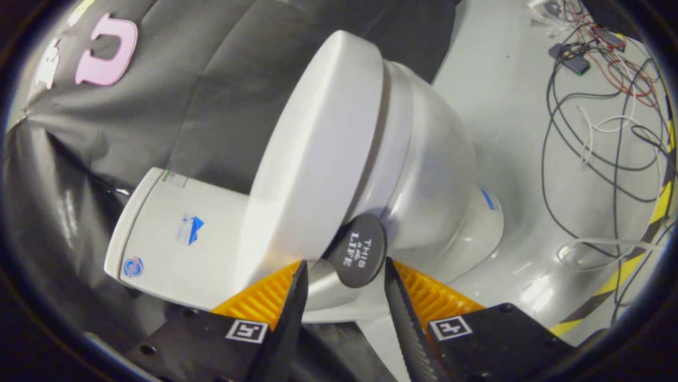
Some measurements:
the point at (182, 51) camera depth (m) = 0.420
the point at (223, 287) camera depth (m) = 0.354
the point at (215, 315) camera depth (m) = 0.073
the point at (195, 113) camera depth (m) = 0.556
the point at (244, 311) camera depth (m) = 0.090
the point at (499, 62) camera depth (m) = 0.458
